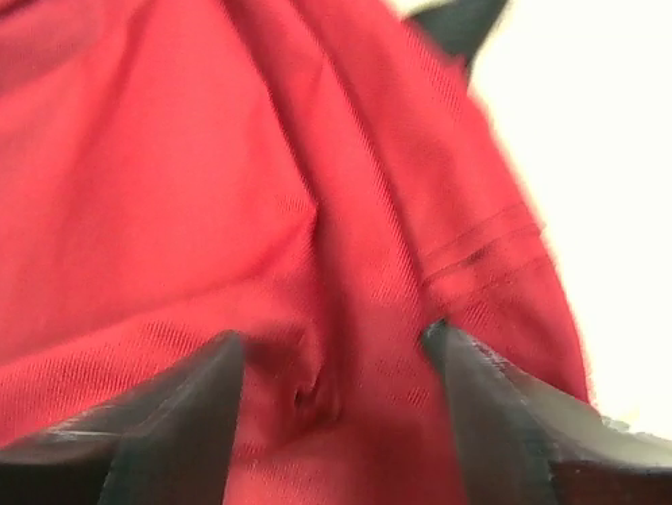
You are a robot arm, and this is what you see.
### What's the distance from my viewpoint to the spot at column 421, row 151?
16.3 centimetres

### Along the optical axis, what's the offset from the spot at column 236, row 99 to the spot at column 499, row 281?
-4.5 centimetres

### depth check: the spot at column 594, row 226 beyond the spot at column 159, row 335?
Yes

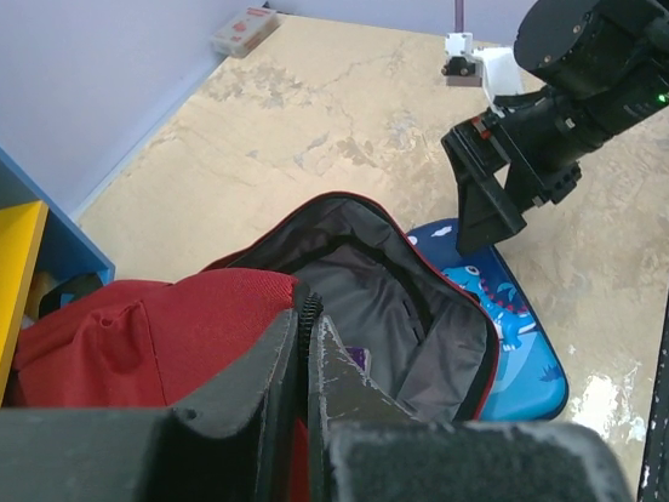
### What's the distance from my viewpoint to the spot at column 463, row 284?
45.7 centimetres

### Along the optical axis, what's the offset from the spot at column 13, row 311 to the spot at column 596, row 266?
9.8 centimetres

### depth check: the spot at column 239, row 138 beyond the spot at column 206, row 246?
Yes

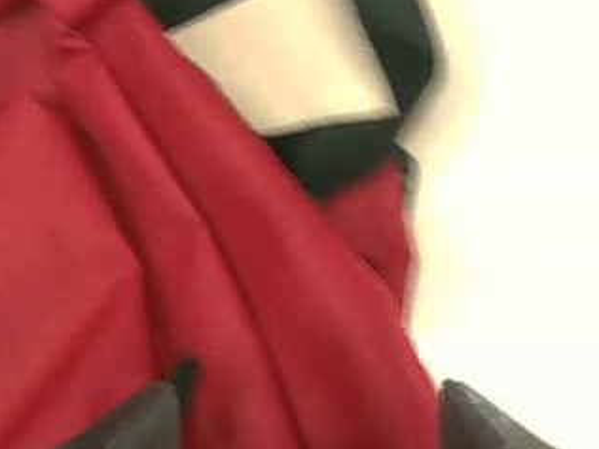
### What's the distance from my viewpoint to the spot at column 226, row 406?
21.8 centimetres

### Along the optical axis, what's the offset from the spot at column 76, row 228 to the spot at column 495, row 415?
-11.0 centimetres

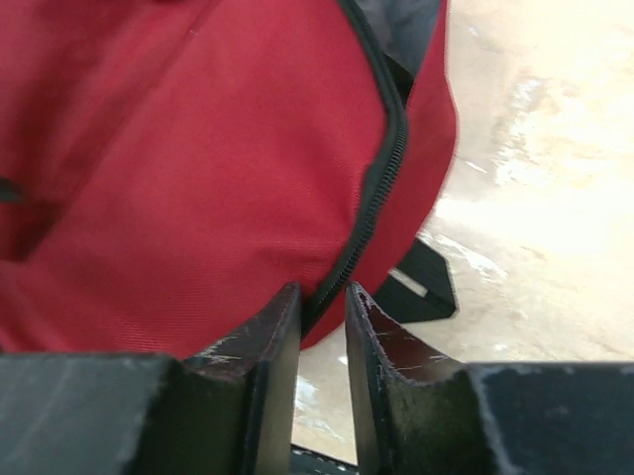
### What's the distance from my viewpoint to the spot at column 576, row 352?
24.9 centimetres

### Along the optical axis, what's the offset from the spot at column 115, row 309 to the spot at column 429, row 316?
5.1 centimetres

